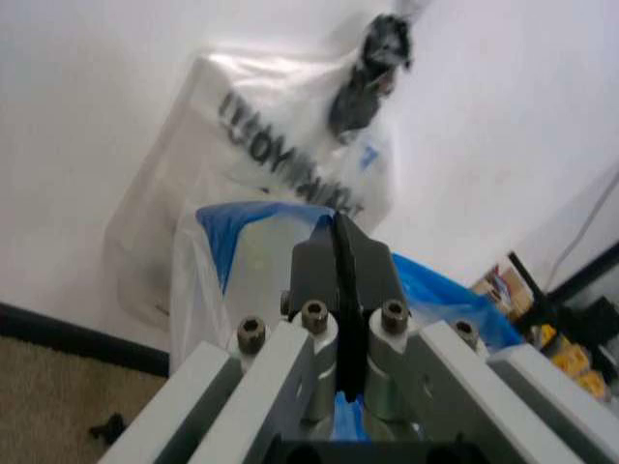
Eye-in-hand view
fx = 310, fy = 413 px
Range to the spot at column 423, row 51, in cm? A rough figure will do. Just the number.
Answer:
40
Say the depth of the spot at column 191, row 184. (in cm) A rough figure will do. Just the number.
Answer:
38
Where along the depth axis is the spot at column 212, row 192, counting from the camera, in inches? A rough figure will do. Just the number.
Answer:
15
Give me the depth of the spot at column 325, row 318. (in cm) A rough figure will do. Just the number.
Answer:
9
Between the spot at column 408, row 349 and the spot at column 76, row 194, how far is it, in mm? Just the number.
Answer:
445
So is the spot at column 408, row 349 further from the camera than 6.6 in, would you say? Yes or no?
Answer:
No.
